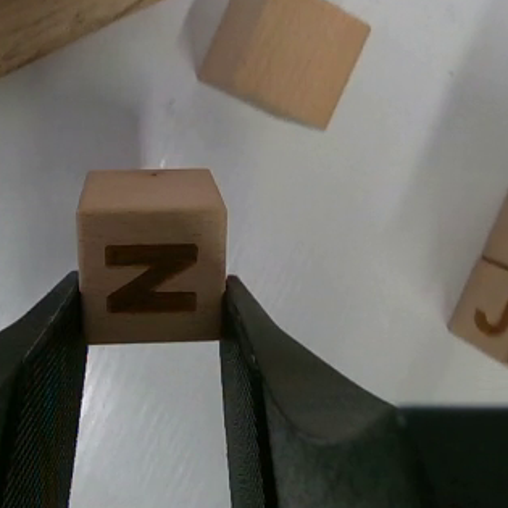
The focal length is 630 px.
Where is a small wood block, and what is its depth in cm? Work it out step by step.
Location: (152, 224)
Opposite edges: (79, 256), (224, 256)
Size in the image = 224 − 79 = 145 px
Physical size ≈ 2.9 cm
Distance = focal length × physical size / size in the image = 630 × 2.9 / 145 = 12.6 cm
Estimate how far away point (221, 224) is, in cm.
12.5
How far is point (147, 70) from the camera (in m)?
0.179
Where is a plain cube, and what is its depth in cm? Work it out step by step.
Location: (284, 50)
Opposite edges: (223, 19), (348, 77)
Size in the image = √((348 − 223)² + (77 − 19)²) = 138 px
Physical size ≈ 3.8 cm
Distance = focal length × physical size / size in the image = 630 × 3.8 / 138 = 17.3 cm
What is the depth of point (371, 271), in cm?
21.8
